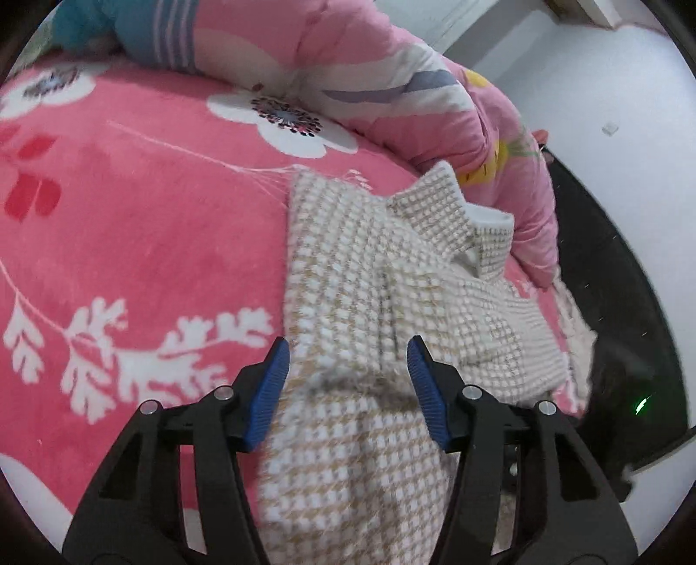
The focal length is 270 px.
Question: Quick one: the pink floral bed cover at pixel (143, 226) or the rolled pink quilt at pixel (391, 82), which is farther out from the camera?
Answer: the rolled pink quilt

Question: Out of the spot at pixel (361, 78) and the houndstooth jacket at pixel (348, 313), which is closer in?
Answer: the houndstooth jacket at pixel (348, 313)

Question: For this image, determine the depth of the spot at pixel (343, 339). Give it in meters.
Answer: around 0.155 meters

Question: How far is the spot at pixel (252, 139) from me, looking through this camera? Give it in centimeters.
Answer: around 27.7 centimeters

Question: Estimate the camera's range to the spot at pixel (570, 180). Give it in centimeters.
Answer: around 89.7 centimeters

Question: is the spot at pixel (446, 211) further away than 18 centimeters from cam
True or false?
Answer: true

